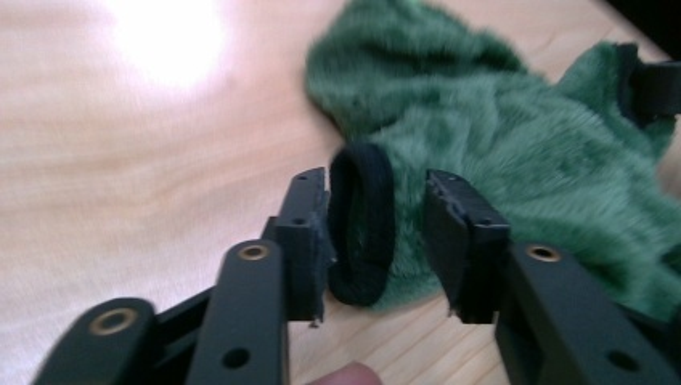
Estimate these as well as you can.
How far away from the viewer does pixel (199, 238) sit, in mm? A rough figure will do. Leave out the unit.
111
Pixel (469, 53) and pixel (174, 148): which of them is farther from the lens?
pixel (469, 53)
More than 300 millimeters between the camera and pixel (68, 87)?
no
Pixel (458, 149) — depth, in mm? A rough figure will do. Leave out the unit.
124
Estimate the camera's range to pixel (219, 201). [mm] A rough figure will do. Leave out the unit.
120
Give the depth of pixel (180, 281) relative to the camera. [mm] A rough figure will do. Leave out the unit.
103
